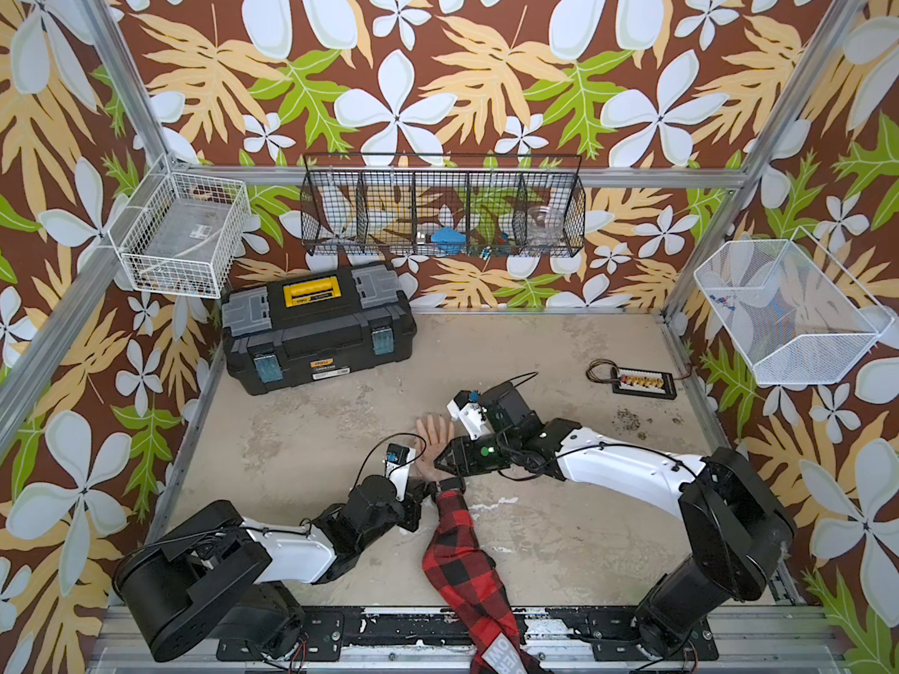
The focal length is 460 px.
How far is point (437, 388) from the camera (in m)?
1.078
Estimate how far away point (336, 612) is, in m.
0.803
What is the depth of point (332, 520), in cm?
71.3
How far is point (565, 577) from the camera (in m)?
0.823
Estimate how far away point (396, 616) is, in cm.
78.4
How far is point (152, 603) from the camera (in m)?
0.436
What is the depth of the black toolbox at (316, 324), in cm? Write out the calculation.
Edges: (306, 273), (327, 376)
Actual size ≈ 24.4 cm
Apparent size = √((327 − 306)² + (376 − 273)²) = 105 px
Depth = focal length × actual size ÷ apparent size = 460 × 24.4 ÷ 105 = 106.9 cm
